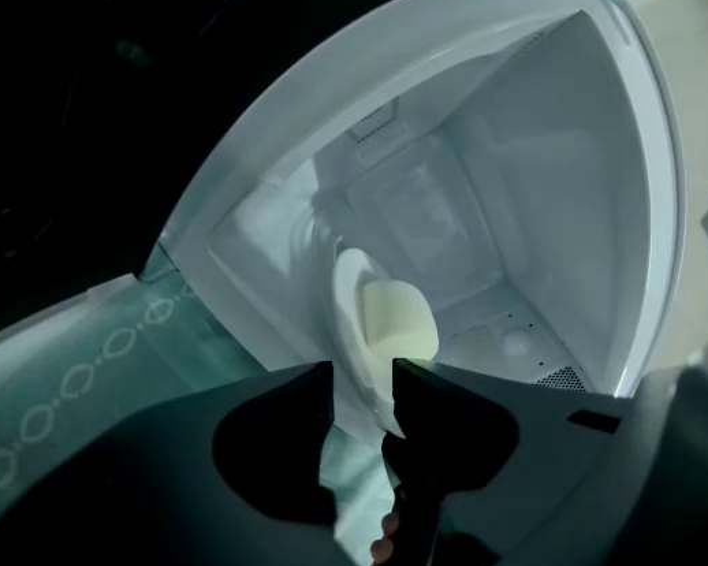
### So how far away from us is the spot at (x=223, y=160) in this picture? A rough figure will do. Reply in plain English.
Measured from the camera, the spot at (x=223, y=160) is 2 in away.

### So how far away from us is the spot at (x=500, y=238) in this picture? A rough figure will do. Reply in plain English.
Measured from the camera, the spot at (x=500, y=238) is 11 in away.

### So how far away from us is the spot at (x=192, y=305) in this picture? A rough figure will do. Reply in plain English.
Measured from the camera, the spot at (x=192, y=305) is 4 in away.

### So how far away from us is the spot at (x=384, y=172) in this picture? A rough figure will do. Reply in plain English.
Measured from the camera, the spot at (x=384, y=172) is 11 in away.

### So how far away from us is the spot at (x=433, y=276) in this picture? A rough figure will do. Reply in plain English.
Measured from the camera, the spot at (x=433, y=276) is 14 in away.

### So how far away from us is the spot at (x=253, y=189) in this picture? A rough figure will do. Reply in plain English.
Measured from the camera, the spot at (x=253, y=189) is 3 in away.

